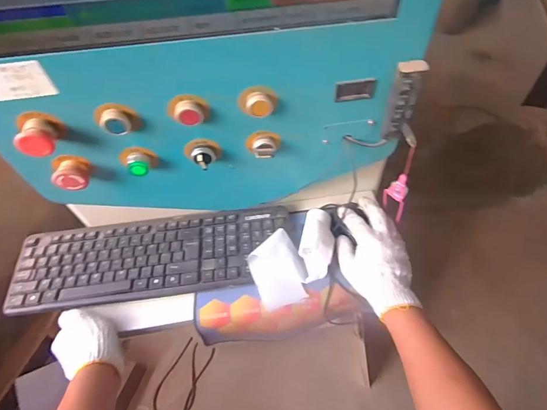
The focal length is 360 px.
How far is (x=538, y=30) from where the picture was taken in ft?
5.99

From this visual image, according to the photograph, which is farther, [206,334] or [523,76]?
[523,76]

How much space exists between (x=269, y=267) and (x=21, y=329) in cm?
132.8

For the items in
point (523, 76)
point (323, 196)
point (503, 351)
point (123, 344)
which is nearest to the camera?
point (123, 344)

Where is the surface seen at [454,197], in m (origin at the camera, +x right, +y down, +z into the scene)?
(0.959, -0.044, 1.822)

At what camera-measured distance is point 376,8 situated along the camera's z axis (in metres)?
0.34

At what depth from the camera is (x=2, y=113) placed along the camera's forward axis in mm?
431

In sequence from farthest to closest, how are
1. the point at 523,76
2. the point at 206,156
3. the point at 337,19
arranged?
1. the point at 523,76
2. the point at 206,156
3. the point at 337,19

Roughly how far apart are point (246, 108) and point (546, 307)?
5.733ft

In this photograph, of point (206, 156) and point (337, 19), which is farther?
point (206, 156)

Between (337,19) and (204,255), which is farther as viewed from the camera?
(204,255)

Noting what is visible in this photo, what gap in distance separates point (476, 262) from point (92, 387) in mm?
1731

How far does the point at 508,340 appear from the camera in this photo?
60.18 inches

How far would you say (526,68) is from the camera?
193.5 cm

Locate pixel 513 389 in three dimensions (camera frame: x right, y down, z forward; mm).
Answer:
(978, 744, 1443)

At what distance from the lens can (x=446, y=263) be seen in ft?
5.74

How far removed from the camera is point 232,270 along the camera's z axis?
567mm

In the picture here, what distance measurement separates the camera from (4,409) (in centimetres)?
133.6

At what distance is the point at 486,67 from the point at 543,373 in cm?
174.1

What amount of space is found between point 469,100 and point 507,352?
61.23 inches

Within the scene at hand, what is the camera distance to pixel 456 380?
1.251 feet

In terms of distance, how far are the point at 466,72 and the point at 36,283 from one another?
253.7 centimetres

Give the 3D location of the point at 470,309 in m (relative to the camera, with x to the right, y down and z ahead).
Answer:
(0.926, 0.482, 1.644)
